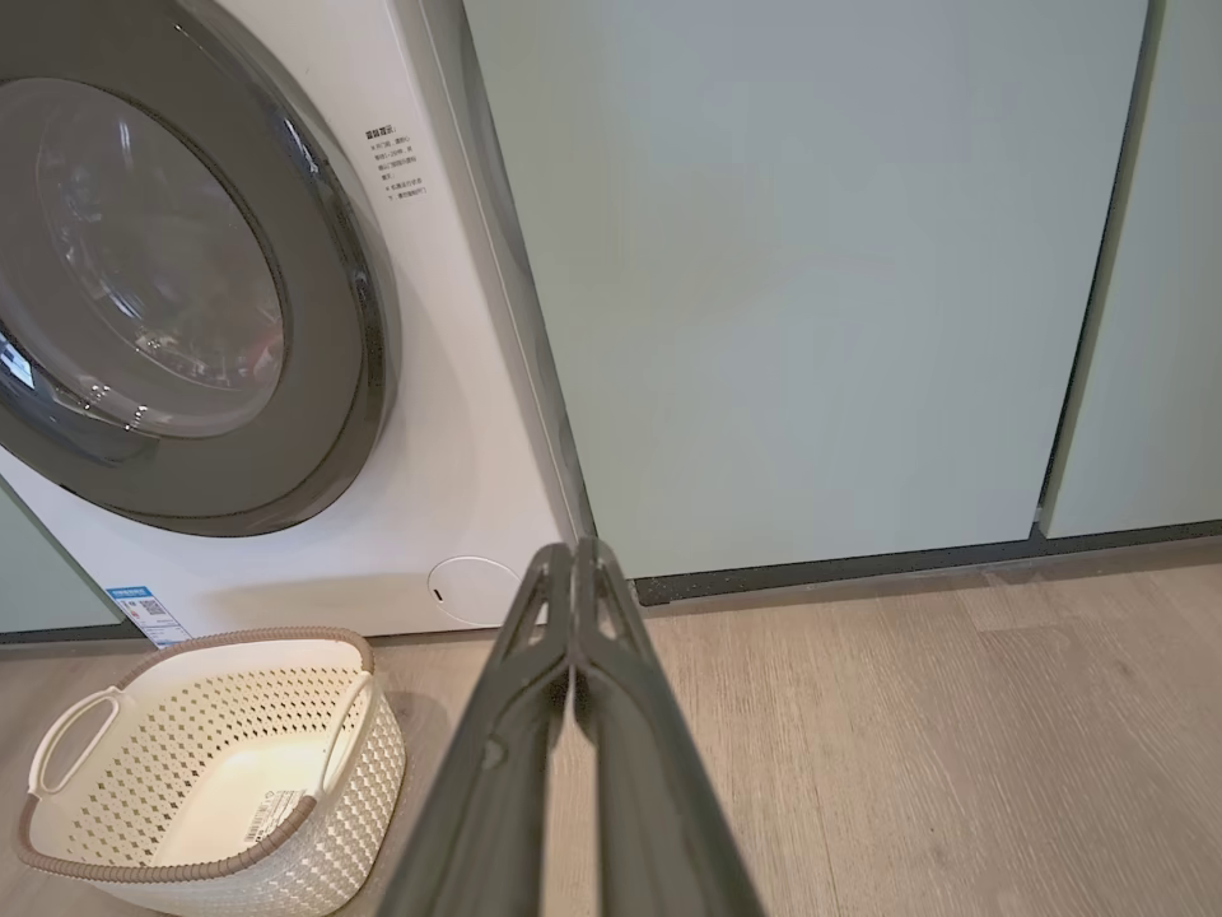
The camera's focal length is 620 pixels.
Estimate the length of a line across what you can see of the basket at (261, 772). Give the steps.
Real span: about 32.2 cm
Edges: (29, 772), (402, 772)
Span in pixels = 402 - 29 = 373 px
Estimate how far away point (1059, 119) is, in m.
0.389
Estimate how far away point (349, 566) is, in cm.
68.2
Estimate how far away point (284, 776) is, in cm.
63.7
